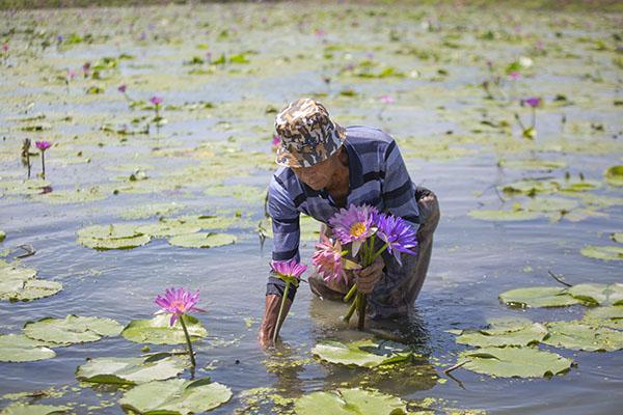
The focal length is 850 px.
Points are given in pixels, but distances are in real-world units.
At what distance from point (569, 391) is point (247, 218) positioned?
262 cm

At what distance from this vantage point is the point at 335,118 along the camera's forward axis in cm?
782

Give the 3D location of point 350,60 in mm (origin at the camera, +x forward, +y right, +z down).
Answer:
(12312, 565, -2131)

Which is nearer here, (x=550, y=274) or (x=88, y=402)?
(x=88, y=402)

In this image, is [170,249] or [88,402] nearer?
[88,402]

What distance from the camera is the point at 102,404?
2.82m

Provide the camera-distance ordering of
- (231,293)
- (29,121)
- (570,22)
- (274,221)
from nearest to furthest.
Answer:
(274,221)
(231,293)
(29,121)
(570,22)

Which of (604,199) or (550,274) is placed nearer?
(550,274)

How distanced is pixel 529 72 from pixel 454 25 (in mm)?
7071

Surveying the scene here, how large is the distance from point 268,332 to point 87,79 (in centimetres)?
728

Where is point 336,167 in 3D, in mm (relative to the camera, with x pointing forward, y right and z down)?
(3182, 95, -150)

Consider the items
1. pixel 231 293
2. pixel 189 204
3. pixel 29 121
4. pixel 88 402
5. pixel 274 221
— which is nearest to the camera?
pixel 88 402

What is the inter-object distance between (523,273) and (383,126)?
3724 mm

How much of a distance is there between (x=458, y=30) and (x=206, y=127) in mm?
10352

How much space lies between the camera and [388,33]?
1650 centimetres

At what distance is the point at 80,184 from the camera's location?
18.7 ft

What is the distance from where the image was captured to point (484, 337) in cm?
342

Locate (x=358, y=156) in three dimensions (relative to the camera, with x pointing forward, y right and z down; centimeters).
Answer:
(323, 18, -20)

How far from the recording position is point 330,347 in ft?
10.6

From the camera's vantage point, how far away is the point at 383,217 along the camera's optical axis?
3016mm

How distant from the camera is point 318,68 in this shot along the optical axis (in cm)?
1159

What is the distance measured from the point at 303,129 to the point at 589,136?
5.25m

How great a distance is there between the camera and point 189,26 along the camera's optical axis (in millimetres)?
17375
